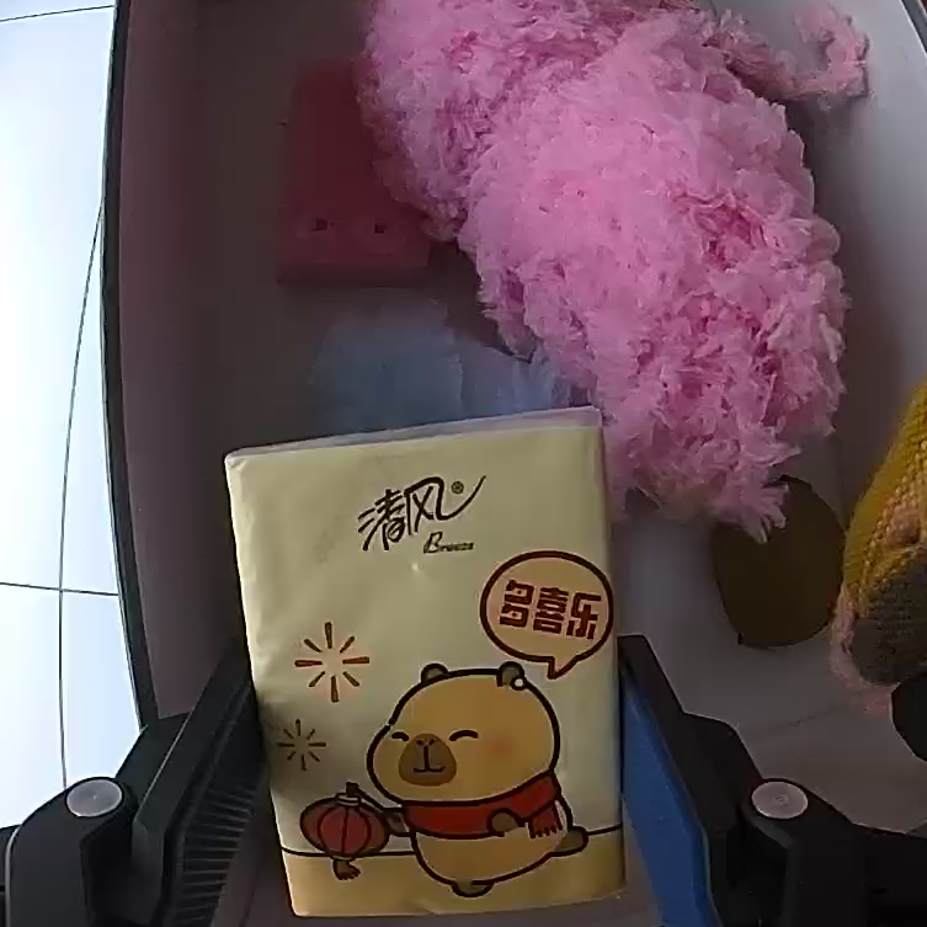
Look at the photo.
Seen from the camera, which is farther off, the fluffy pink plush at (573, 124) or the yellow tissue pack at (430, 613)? I think the fluffy pink plush.
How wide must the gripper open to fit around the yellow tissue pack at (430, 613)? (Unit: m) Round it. I'd put it at 0.05 metres.
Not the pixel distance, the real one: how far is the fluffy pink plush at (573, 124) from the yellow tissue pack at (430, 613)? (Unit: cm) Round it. approx 10 centimetres
